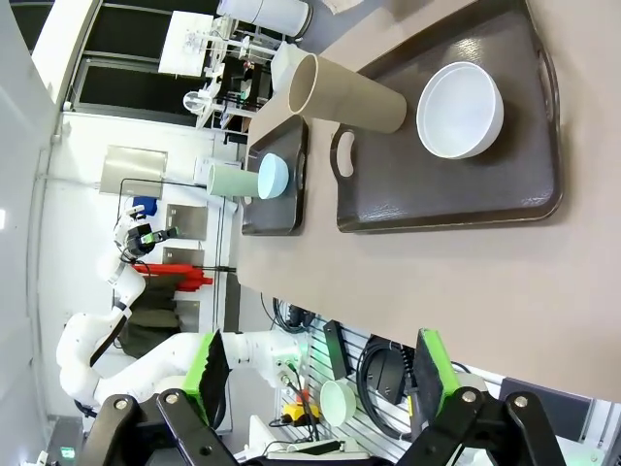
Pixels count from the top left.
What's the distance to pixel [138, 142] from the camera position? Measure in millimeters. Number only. 3960
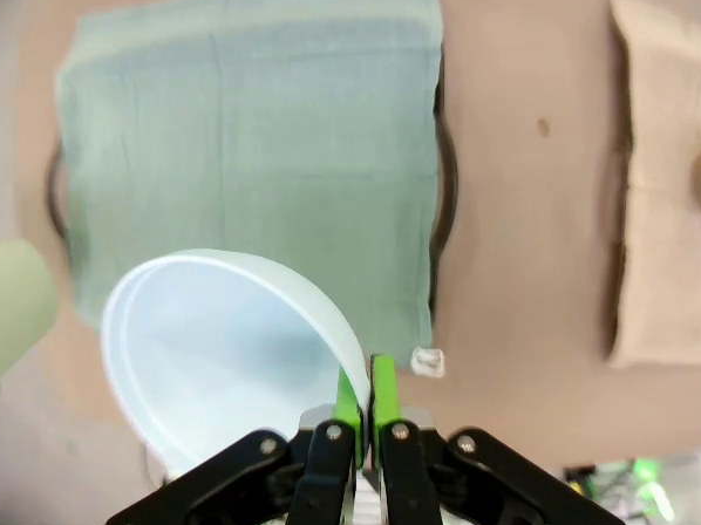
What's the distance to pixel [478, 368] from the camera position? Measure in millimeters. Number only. 393
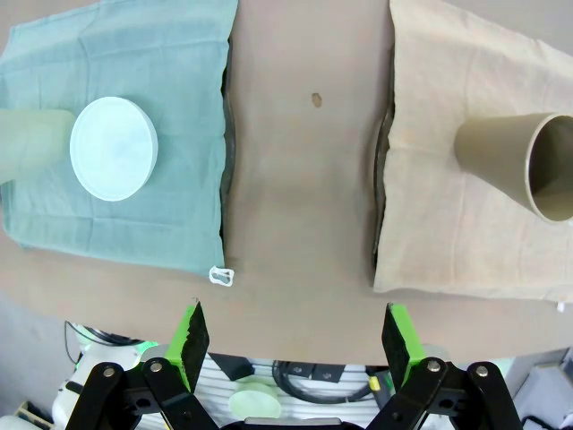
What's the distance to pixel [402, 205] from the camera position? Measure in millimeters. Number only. 350
